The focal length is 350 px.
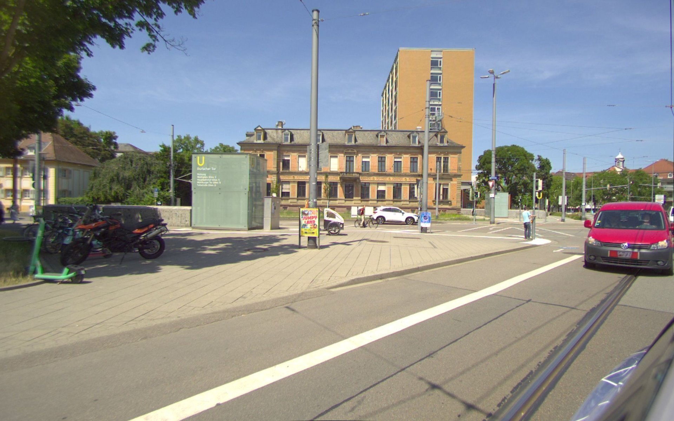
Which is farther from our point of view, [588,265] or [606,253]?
[588,265]

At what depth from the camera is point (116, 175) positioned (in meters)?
51.1

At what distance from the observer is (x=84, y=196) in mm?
51487

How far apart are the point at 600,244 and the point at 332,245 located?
7.33 metres

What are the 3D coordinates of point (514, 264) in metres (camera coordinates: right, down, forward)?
(4.99, 1.53, 9.55)

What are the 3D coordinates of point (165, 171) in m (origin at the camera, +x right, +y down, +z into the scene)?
(-25.78, -5.20, 53.94)

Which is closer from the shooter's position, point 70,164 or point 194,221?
point 194,221

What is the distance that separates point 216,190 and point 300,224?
417 inches

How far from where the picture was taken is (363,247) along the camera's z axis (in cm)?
1133

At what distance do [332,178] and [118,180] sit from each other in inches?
1253

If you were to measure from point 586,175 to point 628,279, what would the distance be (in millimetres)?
66551

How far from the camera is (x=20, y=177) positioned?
5173 cm

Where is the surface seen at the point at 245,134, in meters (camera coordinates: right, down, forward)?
(-14.69, -11.78, 59.14)

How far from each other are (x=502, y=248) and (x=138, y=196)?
51.6 meters

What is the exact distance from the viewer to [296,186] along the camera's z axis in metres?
56.6

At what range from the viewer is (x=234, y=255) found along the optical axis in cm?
939

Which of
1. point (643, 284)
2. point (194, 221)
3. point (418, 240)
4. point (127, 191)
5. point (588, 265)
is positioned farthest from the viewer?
point (127, 191)

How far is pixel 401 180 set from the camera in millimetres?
56073

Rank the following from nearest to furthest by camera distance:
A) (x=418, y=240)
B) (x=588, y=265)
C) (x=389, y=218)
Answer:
(x=588, y=265), (x=418, y=240), (x=389, y=218)

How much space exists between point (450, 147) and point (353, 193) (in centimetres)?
1694

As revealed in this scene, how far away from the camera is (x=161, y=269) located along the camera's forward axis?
7.33 m

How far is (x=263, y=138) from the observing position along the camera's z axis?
5652cm

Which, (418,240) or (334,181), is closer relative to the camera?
(418,240)
